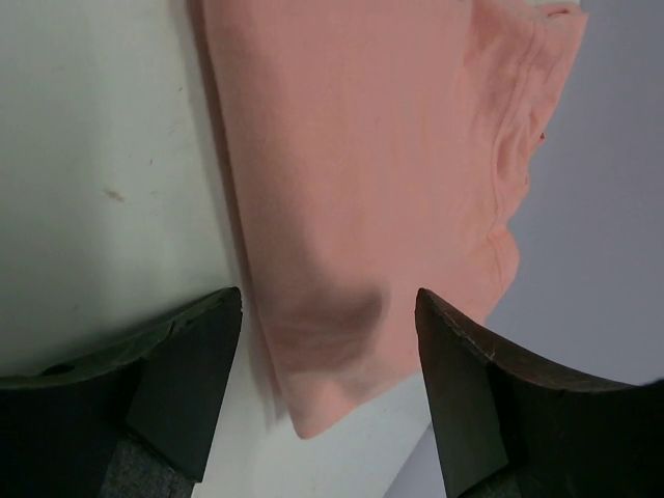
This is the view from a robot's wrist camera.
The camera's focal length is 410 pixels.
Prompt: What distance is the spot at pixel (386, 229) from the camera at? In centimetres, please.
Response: The camera is 16.2 centimetres from the spot at pixel (386, 229).

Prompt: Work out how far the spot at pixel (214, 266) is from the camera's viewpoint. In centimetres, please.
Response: 13.6 centimetres.

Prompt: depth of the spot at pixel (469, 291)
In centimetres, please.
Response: It's 25.4 centimetres away.

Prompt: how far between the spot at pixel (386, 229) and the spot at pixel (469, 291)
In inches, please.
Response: They're about 4.6 inches apart.

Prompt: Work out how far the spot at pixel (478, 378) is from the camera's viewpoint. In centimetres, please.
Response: 7.9 centimetres from the camera.

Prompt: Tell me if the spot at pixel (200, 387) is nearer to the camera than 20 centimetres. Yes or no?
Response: Yes.

